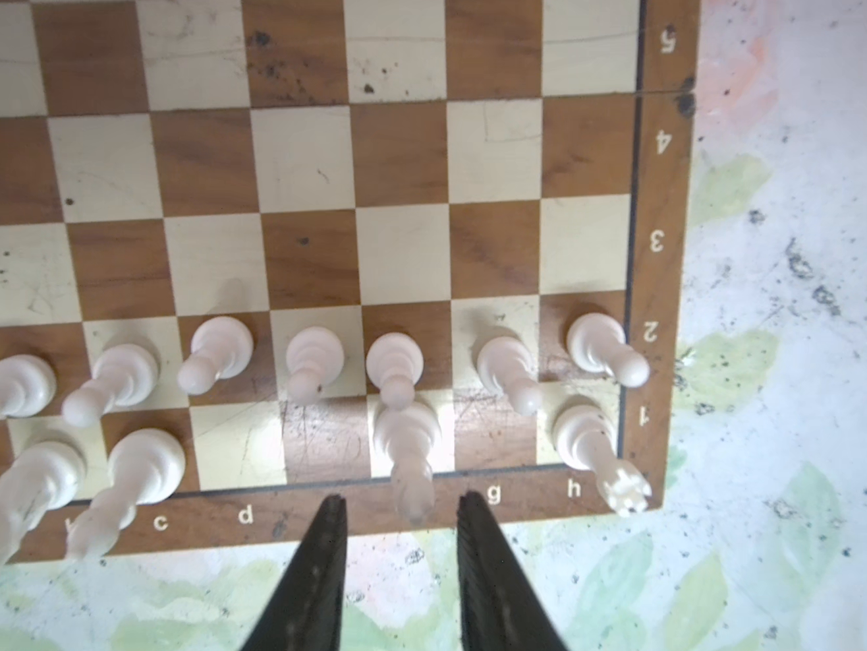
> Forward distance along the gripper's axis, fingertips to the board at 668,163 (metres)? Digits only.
0.060
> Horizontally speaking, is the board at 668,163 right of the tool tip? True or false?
True.
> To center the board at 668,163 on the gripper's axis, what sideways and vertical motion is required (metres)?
0.074 right / 0.057 up
